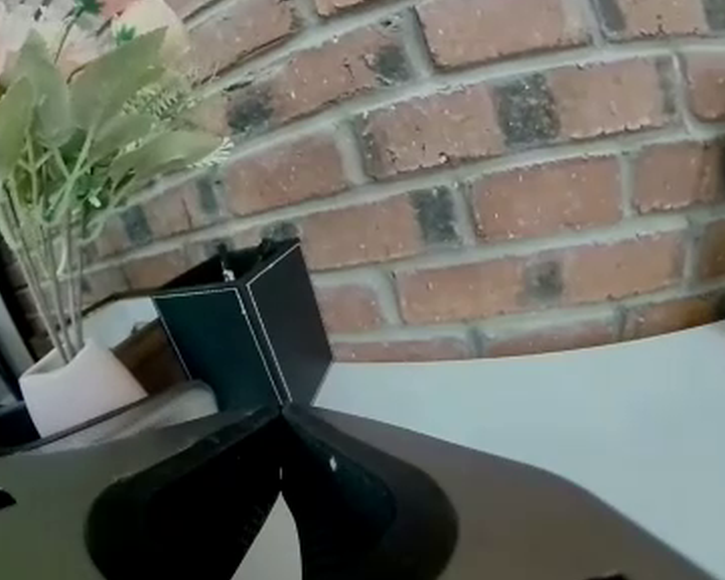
- Tell me if point x=498, y=141 is nearer to the camera than 38 cm.
- Yep.
- nearer the camera? point x=421, y=462 or point x=288, y=299
Use a full sentence.
- Between point x=421, y=462 and point x=288, y=299, the one closer to the camera is point x=421, y=462.
- Which is nearer to us in this shot, point x=95, y=369 or point x=315, y=7? Use a full sentence.
- In the comparison between point x=95, y=369 and point x=315, y=7, the closer to the camera is point x=95, y=369.
- Point x=381, y=327: more than 20 cm from the lens or not?
- Yep.
- Range to point x=538, y=299? Round it. Use a full sentence.
- The z-distance from the camera to point x=538, y=299 is 23 cm.
